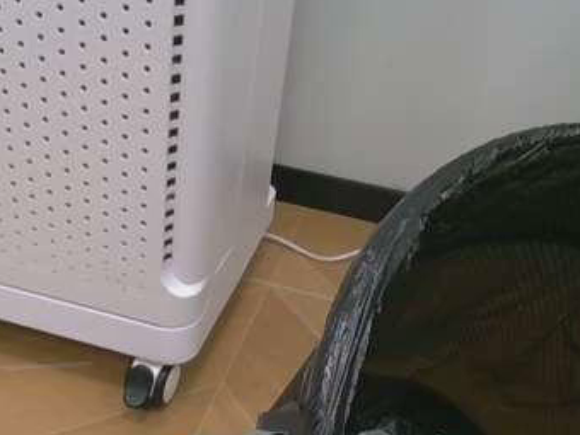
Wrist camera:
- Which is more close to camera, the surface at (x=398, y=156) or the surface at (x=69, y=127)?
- The surface at (x=69, y=127)
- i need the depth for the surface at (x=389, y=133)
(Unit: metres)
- About 0.991 m
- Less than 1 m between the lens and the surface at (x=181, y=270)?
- Yes
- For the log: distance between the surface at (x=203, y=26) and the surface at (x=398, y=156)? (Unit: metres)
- About 0.561 m
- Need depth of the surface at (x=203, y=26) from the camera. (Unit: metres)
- About 0.486 m
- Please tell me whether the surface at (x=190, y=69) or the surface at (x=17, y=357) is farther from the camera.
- The surface at (x=17, y=357)
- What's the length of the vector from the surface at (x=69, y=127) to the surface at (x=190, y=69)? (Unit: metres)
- About 0.111 m
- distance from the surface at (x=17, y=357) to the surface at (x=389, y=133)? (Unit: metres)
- About 0.590 m
